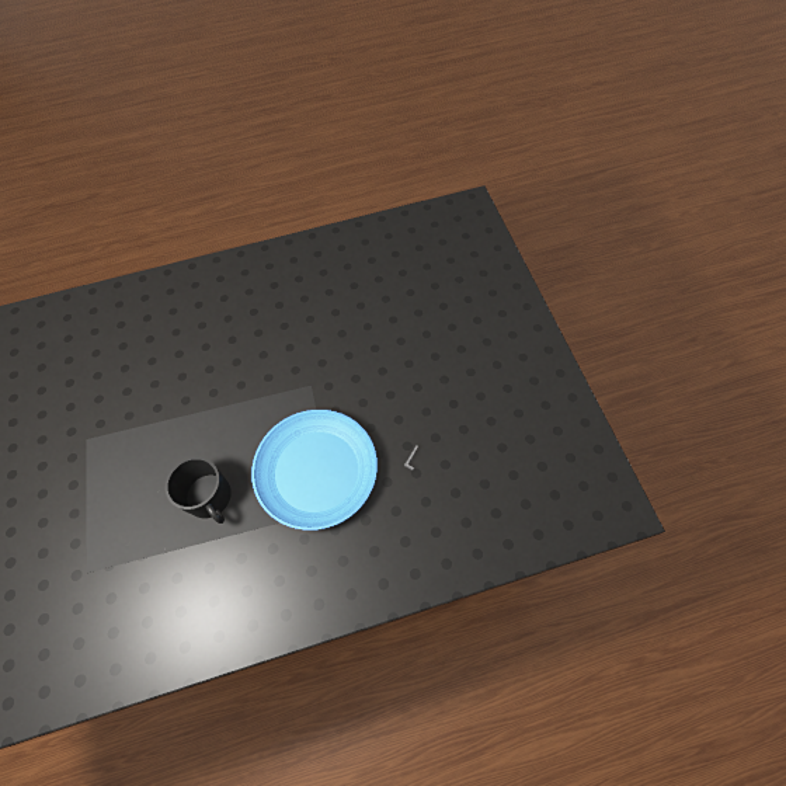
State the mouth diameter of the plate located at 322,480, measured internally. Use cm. 20.8 cm
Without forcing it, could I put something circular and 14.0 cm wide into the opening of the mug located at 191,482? no
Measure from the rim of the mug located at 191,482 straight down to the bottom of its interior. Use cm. 7.4 cm
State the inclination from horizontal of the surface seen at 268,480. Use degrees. 30°
